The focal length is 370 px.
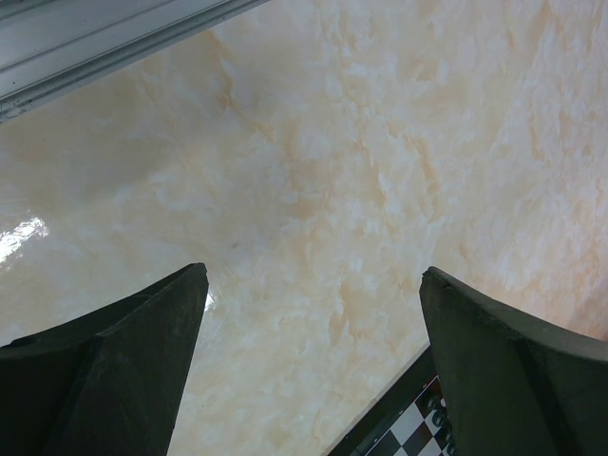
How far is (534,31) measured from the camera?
1.042ft

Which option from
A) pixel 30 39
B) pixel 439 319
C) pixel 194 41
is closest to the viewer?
pixel 439 319

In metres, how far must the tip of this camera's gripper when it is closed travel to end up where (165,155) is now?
0.10

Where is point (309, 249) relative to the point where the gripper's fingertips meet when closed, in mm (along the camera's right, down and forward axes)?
(-1, -5, 99)

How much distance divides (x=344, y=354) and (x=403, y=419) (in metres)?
0.10

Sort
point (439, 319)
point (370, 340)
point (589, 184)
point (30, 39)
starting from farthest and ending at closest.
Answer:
point (589, 184)
point (370, 340)
point (30, 39)
point (439, 319)

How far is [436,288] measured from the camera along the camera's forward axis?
12.9 cm

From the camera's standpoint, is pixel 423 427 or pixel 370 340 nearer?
pixel 370 340

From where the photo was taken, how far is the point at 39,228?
0.548 ft

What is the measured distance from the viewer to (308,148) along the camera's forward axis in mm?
230

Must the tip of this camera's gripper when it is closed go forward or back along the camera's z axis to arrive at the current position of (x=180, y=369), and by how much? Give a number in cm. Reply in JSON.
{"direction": "back", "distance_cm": 2.8}

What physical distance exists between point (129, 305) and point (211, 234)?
11.2 cm

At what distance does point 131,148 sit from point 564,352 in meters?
0.18

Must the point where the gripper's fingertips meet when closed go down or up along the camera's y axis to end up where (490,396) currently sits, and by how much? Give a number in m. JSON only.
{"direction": "down", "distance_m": 0.022}

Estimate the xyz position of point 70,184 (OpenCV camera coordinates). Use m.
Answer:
(-0.110, -0.020, 0.169)

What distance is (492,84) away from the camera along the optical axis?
0.30 m

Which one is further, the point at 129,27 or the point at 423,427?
the point at 423,427

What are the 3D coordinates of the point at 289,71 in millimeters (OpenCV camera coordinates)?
(-11, -90, 211)

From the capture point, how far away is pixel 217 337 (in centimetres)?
22.8

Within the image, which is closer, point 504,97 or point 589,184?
point 504,97

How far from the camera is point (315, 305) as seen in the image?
0.26 meters

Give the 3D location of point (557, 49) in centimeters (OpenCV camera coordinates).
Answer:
(23.1, -16.6, 34.1)

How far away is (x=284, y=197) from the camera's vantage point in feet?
0.75

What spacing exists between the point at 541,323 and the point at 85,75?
195 millimetres

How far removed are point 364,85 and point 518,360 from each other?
0.665ft

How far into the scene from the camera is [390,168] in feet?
0.88

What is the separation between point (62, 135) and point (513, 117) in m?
0.34
